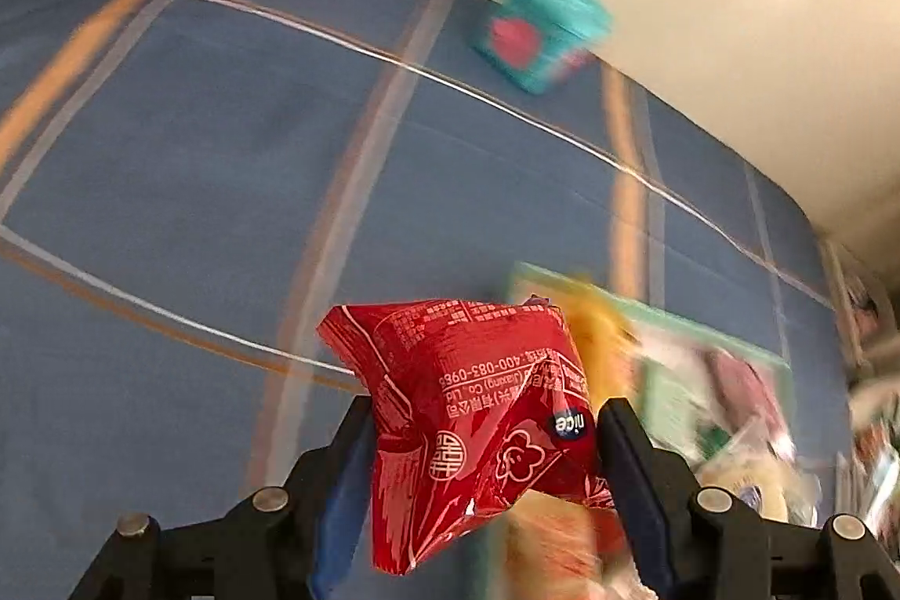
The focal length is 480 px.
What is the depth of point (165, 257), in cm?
20.2
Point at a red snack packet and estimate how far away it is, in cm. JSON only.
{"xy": [466, 398], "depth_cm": 9.7}
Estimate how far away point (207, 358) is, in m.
0.20
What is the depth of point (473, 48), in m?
0.38
